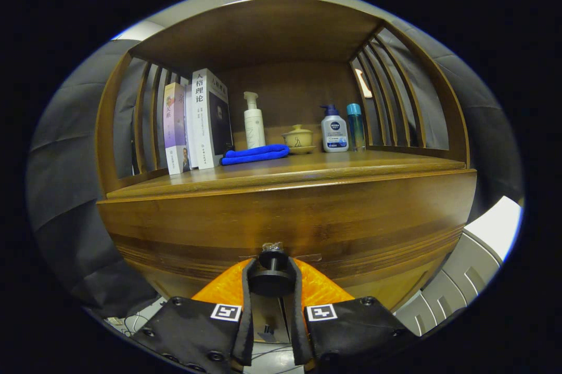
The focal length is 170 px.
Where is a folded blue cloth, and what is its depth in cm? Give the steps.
Location: (255, 154)
Endpoints: (221, 158), (289, 149)
Apparent span = sqrt((289 - 221)^2 + (158 - 149)^2) = 69 px
True span: about 14.0 cm
Distance from the camera = focal length * true span / apparent span = 170 * 14.0 / 69 = 34.5 cm
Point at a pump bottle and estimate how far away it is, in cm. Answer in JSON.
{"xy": [254, 122], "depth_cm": 36.6}
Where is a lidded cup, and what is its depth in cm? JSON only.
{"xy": [298, 137], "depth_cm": 38.1}
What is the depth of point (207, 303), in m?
0.065
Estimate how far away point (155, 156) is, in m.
0.306
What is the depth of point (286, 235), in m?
0.146
